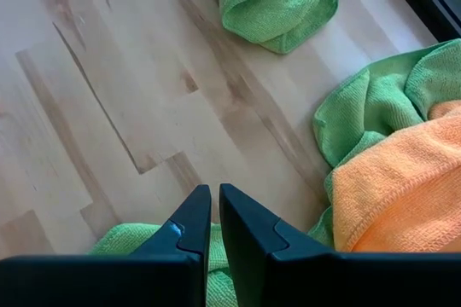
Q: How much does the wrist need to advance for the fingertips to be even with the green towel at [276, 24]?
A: 18.6 cm in the pointing direction.
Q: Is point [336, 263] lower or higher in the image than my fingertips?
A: Point [336, 263] is lower in the image.
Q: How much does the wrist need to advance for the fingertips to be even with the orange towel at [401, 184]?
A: 7.8 cm in the pointing direction.
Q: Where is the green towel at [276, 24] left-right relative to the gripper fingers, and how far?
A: Close to 6.5 cm to the right.
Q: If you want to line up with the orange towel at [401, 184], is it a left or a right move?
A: Right for the orange towel at [401, 184].
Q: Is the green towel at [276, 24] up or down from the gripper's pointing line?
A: To aim directly at the green towel at [276, 24], the end effector must shift, in its own frame, up.
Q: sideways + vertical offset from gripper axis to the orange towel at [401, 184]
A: Go 13.6 cm to the right and 3.4 cm down.
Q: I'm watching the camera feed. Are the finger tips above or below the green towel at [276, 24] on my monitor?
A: In the frame, the finger tips are below the green towel at [276, 24].
